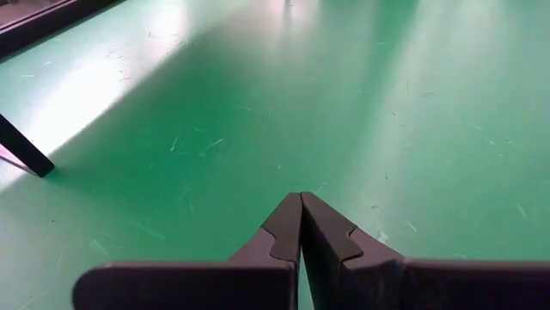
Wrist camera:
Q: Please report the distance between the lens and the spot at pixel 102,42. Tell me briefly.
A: Roughly 30.5cm from the viewpoint.
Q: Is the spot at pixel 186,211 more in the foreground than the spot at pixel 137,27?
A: Yes
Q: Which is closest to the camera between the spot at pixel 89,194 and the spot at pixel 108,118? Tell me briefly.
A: Going with the spot at pixel 89,194.
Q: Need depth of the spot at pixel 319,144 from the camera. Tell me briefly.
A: Around 18.8cm.
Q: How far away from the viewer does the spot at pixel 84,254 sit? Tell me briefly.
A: 14.3cm from the camera.
